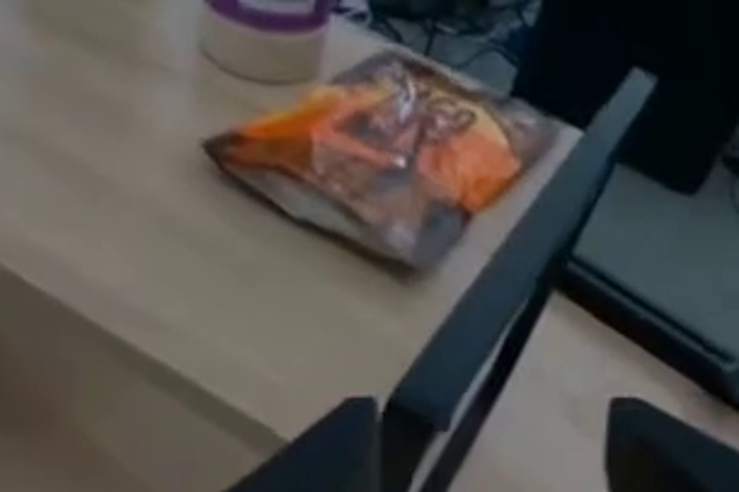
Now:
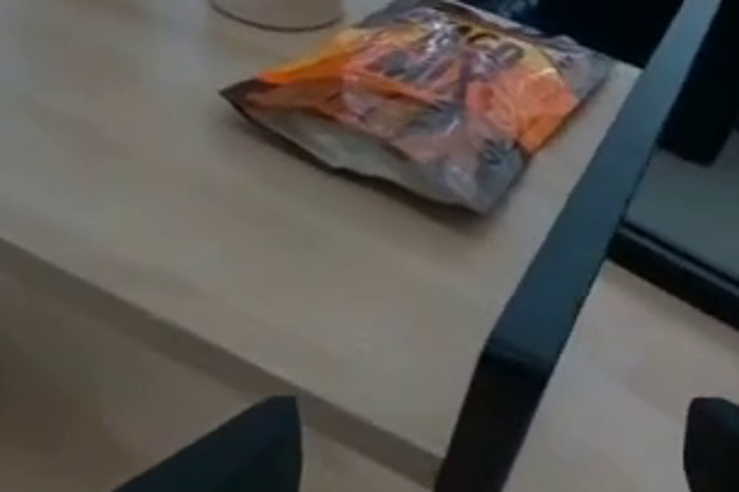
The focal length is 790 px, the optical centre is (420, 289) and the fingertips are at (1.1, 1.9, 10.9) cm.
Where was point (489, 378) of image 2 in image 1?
[393, 422]
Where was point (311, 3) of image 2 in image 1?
[290, 61]
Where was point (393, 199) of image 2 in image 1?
[346, 251]
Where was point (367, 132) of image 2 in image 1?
[325, 191]
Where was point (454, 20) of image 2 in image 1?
[418, 82]
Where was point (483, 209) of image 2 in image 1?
[420, 265]
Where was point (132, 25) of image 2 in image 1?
[128, 70]
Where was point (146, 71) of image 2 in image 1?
[139, 117]
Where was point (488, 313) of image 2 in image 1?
[405, 362]
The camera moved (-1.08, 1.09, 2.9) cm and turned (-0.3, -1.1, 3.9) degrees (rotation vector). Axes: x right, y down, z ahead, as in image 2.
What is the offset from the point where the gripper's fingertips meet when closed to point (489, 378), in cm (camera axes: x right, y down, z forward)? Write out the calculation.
In image 1: (393, 422)
Lens distortion: small
With the camera's turn undone = (393, 422) rotated by (0.3, 1.1, -3.9) degrees = (417, 419)
Disparity in x = 417 - 489 = -72 px
Pixels from centre = 417 - 420 = -3 px
Depth = (focal length × move right - pixels from centre × move ahead) / disparity = (790 × (-1.08) - (-3) × 2.9) / (-72) = (-853.2 - (-8.7)) / (-72) = -844.5 / (-72) = 11.7 cm
Right of the camera = (x - centre x) × depth / focal length = (489 - 420) × 11.7 / 790 = 1.0 cm
Down from the camera = (y - centre y) × depth / focal length = (378 - 289) × 11.7 / 790 = 1.3 cm
From the fingertips = (right, down, depth) - fingertips = (1.0, 1.3, 11.7) - (1.1, 1.9, 10.9) = (-0.1, -0.6, 0.8) cm
Would the fingertips close on that exact spot? maybe
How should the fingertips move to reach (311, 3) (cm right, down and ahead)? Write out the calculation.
In image 1: (290, 61)
Lens distortion: small
With the camera's turn undone = (290, 61) rotated by (0.3, 1.1, -3.9) degrees = (290, 66)
Disparity in y = 66 - 3 = 63 px
Pixels from centre = 66 - 289 = -223 px
Depth = (focal length × move down - pixels from centre × move ahead) / disparity = (790 × 1.09 - (-223) × 2.9) / 63 = (861.1 - (-646.7)) / 63 = 1507.8 / 63 = 23.9 cm
Right of the camera = (x - centre x) × depth / focal length = (311 - 420) × 23.9 / 790 = -3.3 cm
Down from the camera = (y - centre y) × depth / focal length = (3 - 289) × 23.9 / 790 = -8.7 cm
From the fingertips = (right, down, depth) - fingertips = (-3.3, -8.7, 23.9) - (1.1, 1.9, 10.9) = (-4.4, -10.6, 13.0) cm
Would the fingertips close on that exact spot? no
